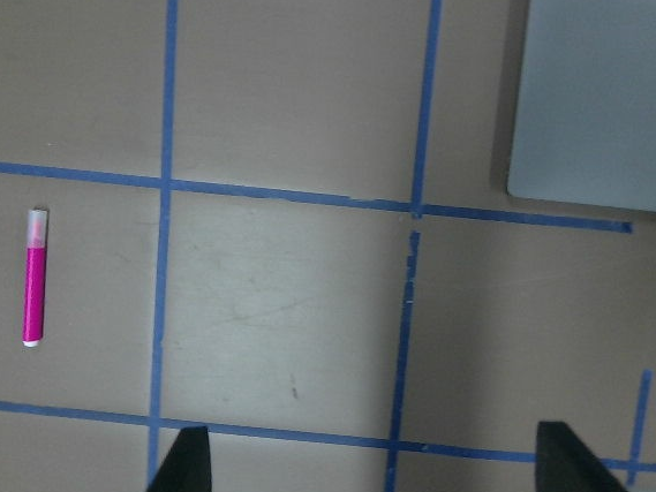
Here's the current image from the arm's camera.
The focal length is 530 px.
Is the surface at (502, 301) more than 0.7 metres from where the picture was taken?
No.

How far away from the viewer does the surface at (375, 297) sit?
0.505 metres.

Give me the depth of the surface at (231, 190).
0.491 metres.

